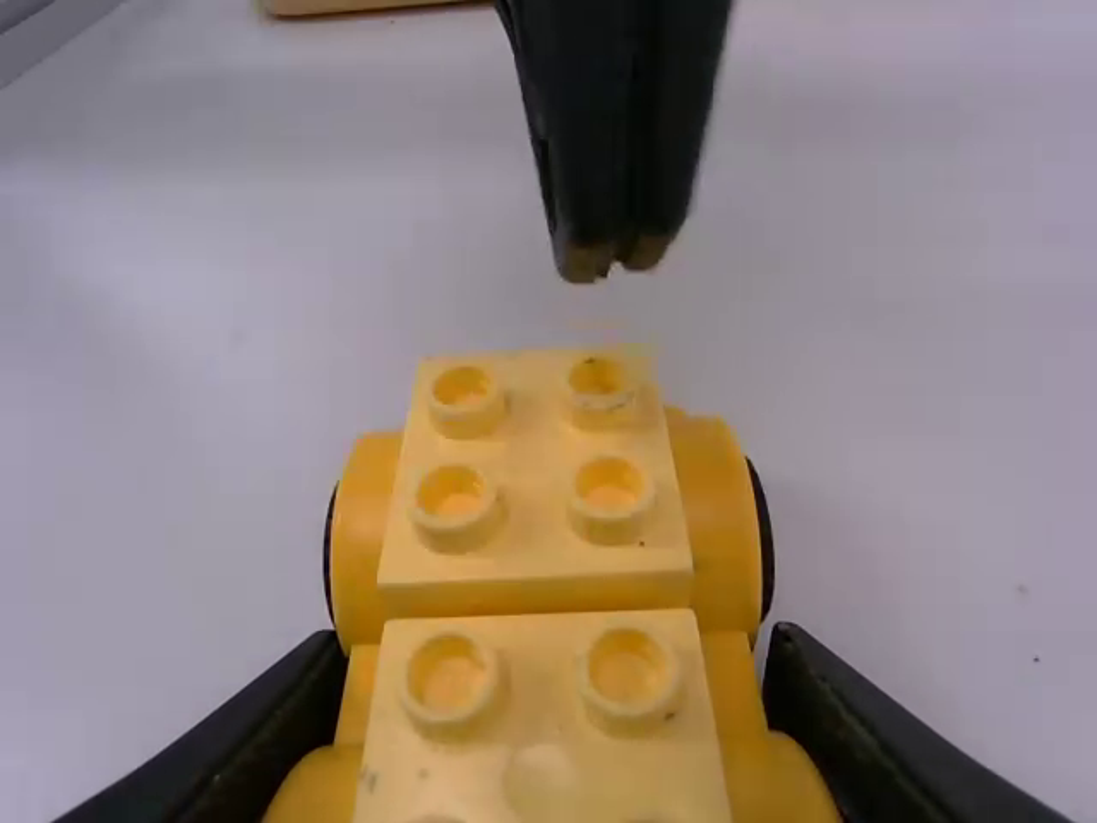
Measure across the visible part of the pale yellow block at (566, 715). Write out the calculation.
True size ≈ 3.1 cm
Endpoints: (371, 715), (712, 715)
Apparent size = 712 − 371 = 341 px
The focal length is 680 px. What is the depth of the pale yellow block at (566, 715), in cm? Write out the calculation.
Depth = focal length × true size / apparent size = 680 × 3.1 / 341 = 6.2 cm
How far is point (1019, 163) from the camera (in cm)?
19.5
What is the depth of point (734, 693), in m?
0.074
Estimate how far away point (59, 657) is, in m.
0.112
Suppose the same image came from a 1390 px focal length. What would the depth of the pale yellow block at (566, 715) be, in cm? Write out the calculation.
Depth = focal length × true size / apparent size = 1390 × 3.1 / 341 = 12.6 cm
